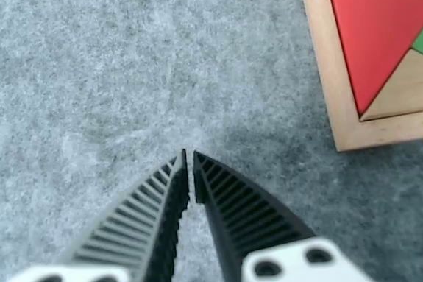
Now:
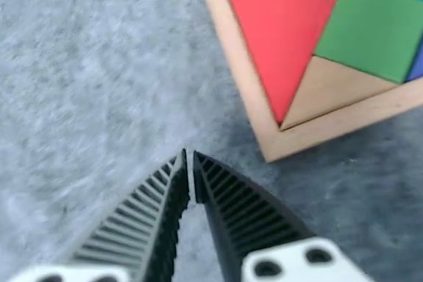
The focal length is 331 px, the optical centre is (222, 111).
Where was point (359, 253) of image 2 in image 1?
[421, 262]
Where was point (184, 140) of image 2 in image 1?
[248, 112]
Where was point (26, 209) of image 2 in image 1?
[73, 151]
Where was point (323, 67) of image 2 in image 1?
[419, 63]
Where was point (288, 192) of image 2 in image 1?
[353, 186]
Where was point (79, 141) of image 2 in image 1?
[138, 94]
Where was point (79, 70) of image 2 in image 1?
[148, 21]
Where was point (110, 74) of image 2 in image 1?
[180, 32]
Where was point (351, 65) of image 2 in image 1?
out of view
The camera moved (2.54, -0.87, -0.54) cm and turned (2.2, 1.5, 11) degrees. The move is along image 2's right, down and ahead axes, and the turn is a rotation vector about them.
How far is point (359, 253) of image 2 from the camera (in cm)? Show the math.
Match in image 1: (421, 262)
Lens distortion: small
With the camera's turn undone = (421, 262) rotated by (-2.2, -1.5, -11) degrees = (439, 235)
Parallax in x = 439 - 359 = 80 px
Pixels from centre = 439 - 222 = 217 px
Depth = (focal length * move right - pixels from centre * move ahead) / parallax = (331 * 2.54 - 217 * (-0.54)) / 80 = (840.74 - (-117.18)) / 80 = 957.92 / 80 = 12.0 cm
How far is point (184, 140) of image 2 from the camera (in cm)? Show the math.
Match in image 1: (248, 112)
Lens distortion: small
With the camera's turn undone = (248, 112) rotated by (-2.2, -1.5, -11) degrees = (240, 120)
Parallax in x = 240 - 184 = 56 px
Pixels from centre = 240 - 222 = 18 px
Depth = (focal length * move right - pixels from centre * move ahead) / parallax = (331 * 2.54 - 18 * (-0.54)) / 56 = (840.74 - (-9.72)) / 56 = 850.46 / 56 = 15.2 cm
